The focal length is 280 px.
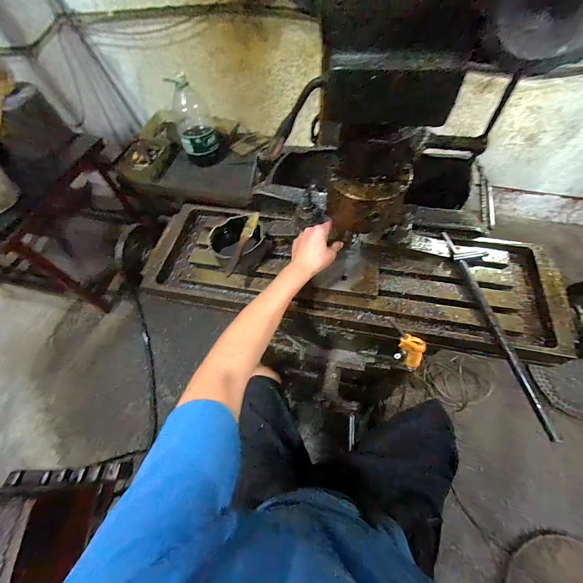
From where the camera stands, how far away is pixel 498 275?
1.765 feet

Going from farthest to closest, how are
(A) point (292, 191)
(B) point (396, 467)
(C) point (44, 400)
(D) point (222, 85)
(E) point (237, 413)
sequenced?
(D) point (222, 85)
(C) point (44, 400)
(A) point (292, 191)
(B) point (396, 467)
(E) point (237, 413)

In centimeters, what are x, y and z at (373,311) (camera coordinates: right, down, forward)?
(15.5, 3.7, 52.5)

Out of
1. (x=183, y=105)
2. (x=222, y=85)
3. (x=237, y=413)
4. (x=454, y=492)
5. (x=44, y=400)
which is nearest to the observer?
(x=237, y=413)

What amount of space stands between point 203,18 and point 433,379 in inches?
78.26

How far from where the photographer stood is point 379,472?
548 millimetres

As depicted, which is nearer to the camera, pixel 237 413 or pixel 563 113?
pixel 237 413

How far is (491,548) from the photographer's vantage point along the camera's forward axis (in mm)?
1010

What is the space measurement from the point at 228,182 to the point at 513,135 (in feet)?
4.73

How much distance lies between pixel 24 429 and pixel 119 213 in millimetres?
1187

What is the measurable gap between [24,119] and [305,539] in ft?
5.05

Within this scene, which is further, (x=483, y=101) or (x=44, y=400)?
(x=44, y=400)

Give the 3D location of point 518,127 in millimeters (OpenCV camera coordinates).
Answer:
(1076, -778, 1312)

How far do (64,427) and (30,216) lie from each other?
1.03m

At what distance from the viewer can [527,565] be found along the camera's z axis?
955 millimetres

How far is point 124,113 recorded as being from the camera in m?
1.76

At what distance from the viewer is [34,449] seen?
130.8 centimetres

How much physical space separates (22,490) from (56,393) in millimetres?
1074

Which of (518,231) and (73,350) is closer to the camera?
(73,350)

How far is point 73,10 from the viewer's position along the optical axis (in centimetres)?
137.0

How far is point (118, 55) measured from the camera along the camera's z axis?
1486mm

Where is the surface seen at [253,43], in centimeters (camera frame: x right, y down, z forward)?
(-18.2, -119.7, 133.5)

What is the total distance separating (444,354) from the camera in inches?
48.72
